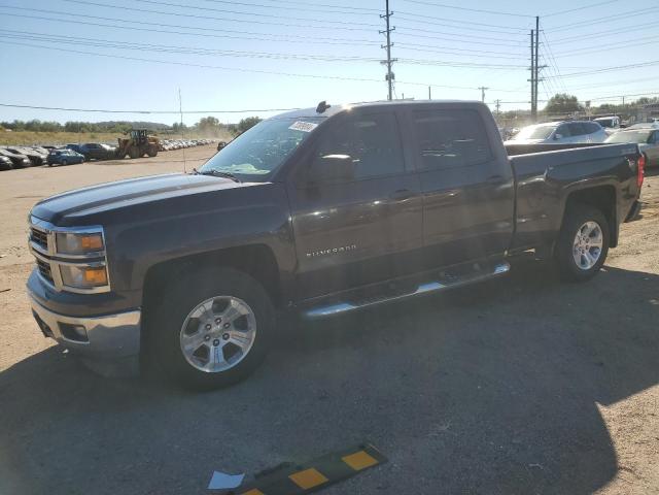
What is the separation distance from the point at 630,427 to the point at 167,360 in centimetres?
297

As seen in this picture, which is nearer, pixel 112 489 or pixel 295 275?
pixel 112 489

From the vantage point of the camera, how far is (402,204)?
464 cm

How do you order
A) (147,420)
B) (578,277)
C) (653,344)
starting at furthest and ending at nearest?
(578,277), (653,344), (147,420)

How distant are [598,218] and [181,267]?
470 cm

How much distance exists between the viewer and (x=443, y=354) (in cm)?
448

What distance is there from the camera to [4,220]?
13.1 meters

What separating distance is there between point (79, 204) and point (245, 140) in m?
1.81

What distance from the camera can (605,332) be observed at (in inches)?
191

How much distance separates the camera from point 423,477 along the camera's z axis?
2.91 metres

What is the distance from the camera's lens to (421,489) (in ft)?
9.27

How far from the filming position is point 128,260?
3.51 m

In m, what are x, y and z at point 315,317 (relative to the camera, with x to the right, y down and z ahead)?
(-0.11, 0.53, 4.24)

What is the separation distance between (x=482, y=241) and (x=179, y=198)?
2889 millimetres

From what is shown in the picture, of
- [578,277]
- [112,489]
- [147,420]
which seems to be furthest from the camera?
[578,277]

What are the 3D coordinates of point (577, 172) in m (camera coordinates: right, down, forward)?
(2.64, -0.80, 5.90)

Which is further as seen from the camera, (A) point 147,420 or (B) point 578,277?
(B) point 578,277

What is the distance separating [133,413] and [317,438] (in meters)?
1.30

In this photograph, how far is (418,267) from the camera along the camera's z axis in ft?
16.0

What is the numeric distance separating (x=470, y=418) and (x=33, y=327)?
4.19 meters

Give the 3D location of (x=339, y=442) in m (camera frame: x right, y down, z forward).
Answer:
(0.06, 1.15, 3.27)

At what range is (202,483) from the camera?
9.66 feet

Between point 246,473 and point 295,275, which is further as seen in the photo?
point 295,275
